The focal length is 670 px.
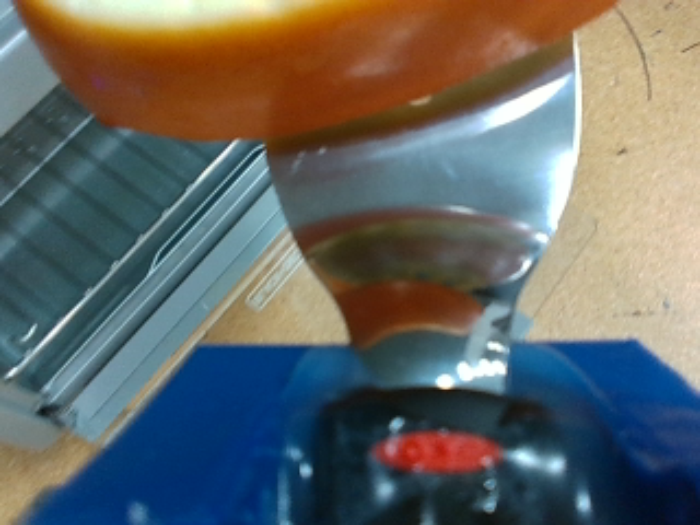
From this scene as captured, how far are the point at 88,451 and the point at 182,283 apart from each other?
135 millimetres

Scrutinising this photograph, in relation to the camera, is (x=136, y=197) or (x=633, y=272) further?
(x=633, y=272)

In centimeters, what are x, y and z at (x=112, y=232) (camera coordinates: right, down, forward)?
(-12.5, 0.5, 33.1)

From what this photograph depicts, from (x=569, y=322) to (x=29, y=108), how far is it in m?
0.348

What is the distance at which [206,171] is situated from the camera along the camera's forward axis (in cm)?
34.8

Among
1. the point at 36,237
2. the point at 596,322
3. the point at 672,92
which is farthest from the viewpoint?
the point at 672,92

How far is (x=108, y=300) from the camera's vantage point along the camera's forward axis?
1.162 feet

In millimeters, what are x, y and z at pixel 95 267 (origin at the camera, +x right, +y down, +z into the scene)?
(-130, 22, 324)

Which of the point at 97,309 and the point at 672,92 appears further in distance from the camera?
the point at 672,92

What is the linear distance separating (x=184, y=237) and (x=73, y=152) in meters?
0.073

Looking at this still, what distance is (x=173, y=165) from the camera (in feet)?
1.130

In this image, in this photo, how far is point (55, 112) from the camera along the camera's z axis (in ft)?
1.167

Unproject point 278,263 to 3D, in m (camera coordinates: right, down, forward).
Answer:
(-0.049, 0.024, 0.396)

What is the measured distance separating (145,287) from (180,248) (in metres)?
0.030

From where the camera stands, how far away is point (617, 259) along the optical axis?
1.513 ft

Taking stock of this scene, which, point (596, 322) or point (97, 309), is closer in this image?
point (97, 309)

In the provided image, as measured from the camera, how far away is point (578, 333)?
43.8cm

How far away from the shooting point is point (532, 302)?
44.8 cm

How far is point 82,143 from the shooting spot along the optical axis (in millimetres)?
351

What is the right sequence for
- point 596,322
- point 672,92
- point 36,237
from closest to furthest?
point 36,237 → point 596,322 → point 672,92

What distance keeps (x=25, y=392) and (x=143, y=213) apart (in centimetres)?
10.5

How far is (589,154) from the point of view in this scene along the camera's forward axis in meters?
0.499

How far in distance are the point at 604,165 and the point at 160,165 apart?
12.87 inches
